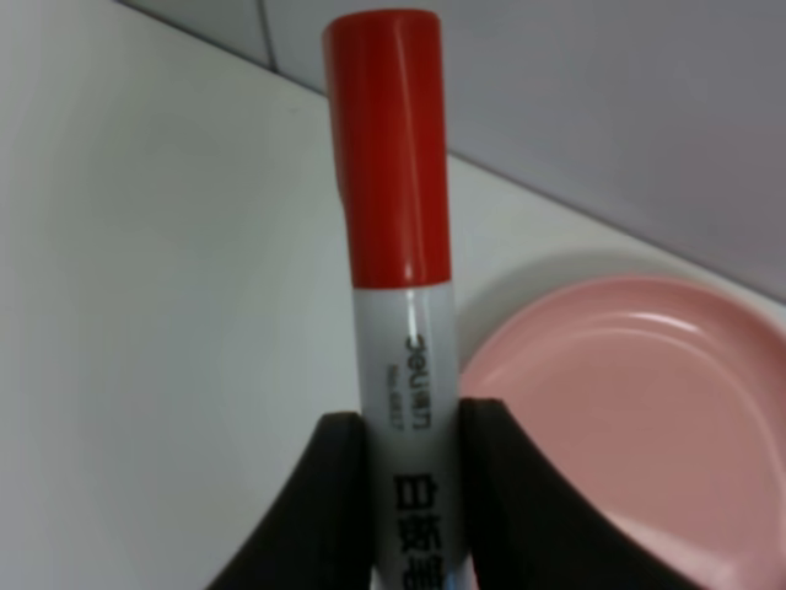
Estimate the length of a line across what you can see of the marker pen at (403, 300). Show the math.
Physical size ≈ 1.5 cm
Edge pixels: (353, 303), (453, 298)
Size in the image = √((453 - 353)² + (303 - 298)²) = 100 px
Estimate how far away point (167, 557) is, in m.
0.352
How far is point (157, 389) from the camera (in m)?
0.370
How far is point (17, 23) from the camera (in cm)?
41.6
